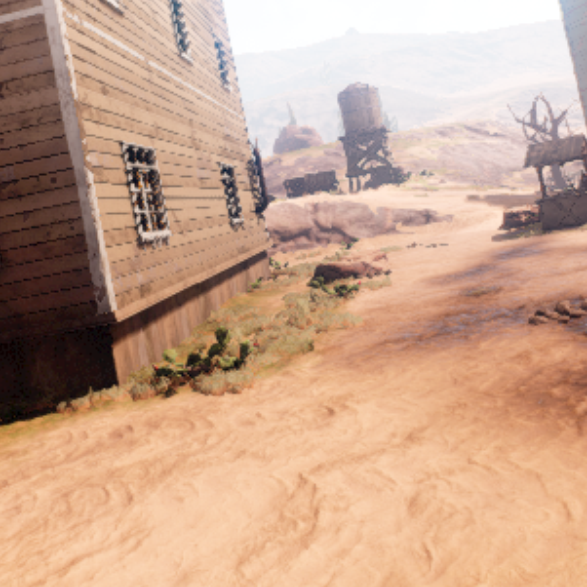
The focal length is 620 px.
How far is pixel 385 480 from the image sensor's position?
4.35 metres

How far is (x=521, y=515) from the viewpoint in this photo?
359cm

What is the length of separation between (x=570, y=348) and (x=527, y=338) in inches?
27.0

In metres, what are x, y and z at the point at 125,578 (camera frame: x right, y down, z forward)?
(-0.93, 1.52, 3.81)

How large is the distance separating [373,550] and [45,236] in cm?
607

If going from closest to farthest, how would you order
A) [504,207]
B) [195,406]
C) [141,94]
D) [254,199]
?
[195,406] → [141,94] → [254,199] → [504,207]

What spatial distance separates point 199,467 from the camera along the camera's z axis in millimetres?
5268

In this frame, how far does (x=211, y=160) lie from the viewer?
46.7 ft

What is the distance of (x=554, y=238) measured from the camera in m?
14.7

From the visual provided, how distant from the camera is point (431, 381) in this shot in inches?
242

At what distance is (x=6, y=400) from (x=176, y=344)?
279cm

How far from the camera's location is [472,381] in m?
5.89

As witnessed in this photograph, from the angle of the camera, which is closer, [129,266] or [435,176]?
[129,266]

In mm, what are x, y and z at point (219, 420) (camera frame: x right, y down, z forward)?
(-704, 1136, 6265)

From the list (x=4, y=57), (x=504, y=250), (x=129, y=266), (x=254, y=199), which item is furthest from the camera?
(x=254, y=199)

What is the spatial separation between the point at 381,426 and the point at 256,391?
212 centimetres

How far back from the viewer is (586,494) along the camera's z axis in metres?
3.68

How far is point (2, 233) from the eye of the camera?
8.07 m

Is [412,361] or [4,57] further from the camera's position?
[4,57]

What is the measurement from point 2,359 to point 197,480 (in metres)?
4.70

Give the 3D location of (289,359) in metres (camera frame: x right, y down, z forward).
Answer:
(-0.05, 0.76, 8.15)

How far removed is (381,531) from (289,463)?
4.09 ft

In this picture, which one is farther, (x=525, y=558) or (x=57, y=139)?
(x=57, y=139)
